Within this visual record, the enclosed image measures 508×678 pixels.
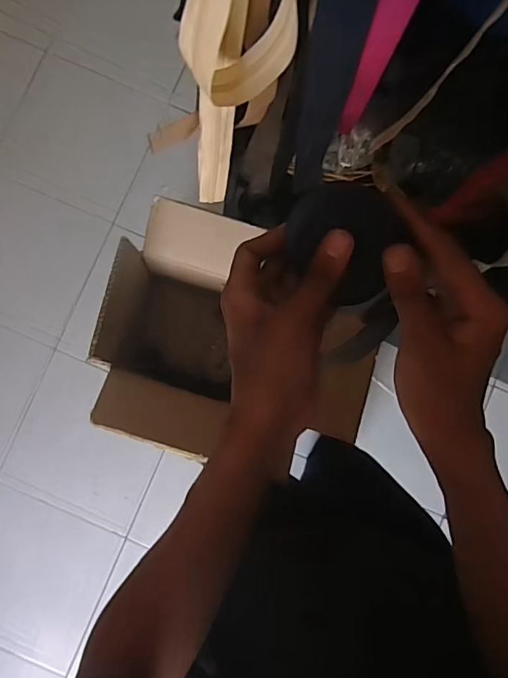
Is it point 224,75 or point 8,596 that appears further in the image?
point 8,596

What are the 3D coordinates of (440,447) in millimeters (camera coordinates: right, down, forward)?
(111, 66, 296)

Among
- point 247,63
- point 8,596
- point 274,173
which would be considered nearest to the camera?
point 247,63

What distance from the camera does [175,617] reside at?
0.985 ft

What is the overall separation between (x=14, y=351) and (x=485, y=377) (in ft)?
4.312

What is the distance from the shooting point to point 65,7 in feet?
4.468

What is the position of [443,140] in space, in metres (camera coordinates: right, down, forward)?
(0.227, -0.239, 0.601)

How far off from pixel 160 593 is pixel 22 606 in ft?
4.005

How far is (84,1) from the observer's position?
1.359 m

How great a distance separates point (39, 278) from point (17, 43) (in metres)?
0.684

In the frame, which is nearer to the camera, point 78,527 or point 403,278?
point 403,278

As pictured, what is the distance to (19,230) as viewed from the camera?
130.5cm

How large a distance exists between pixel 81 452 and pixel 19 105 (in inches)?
39.76

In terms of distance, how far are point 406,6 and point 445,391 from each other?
24.4cm

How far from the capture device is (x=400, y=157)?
63.1cm

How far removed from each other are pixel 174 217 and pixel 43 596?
1.145m

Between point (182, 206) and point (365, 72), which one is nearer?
point (365, 72)

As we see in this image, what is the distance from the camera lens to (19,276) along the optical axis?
4.325 feet

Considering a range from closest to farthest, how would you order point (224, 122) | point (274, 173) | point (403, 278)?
point (403, 278) < point (224, 122) < point (274, 173)

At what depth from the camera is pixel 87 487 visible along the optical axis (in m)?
1.319

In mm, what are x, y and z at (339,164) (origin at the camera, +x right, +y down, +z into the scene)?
(107, -221, 619)

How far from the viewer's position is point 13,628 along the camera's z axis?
121.2 centimetres

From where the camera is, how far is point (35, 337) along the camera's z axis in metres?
1.324
